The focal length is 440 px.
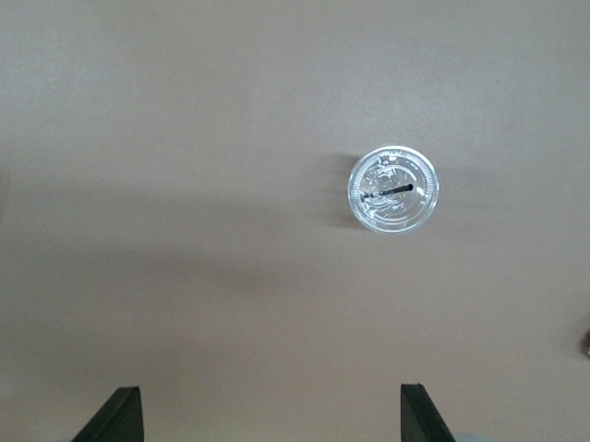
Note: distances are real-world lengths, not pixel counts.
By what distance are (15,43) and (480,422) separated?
0.888m

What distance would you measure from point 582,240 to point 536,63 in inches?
9.98

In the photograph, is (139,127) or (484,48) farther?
(139,127)

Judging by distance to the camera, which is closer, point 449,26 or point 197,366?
point 449,26

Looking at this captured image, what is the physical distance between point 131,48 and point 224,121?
0.163 metres

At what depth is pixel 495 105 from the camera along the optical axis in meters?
0.590

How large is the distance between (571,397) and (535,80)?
0.472 m

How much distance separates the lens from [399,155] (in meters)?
0.484

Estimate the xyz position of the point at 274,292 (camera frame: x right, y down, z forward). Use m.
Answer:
(-0.031, 0.107, 0.656)

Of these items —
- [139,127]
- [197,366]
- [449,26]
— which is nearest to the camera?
[449,26]

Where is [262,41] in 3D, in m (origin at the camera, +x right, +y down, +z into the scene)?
(-0.045, -0.244, 0.600)

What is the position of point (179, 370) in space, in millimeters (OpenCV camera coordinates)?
(-183, 237, 689)

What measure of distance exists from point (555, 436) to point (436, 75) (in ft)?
1.896

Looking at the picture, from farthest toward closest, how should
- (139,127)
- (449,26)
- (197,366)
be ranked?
(197,366) > (139,127) > (449,26)

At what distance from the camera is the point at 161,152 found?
63.4 centimetres

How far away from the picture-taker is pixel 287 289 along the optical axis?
654 millimetres

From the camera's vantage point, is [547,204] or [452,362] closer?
[547,204]

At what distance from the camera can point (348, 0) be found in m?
0.583

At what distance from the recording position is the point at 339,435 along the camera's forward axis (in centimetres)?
68.6

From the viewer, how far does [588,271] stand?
0.616m

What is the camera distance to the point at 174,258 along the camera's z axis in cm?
65.9

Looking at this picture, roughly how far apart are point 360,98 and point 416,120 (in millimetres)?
81

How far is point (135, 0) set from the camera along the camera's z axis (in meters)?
0.604
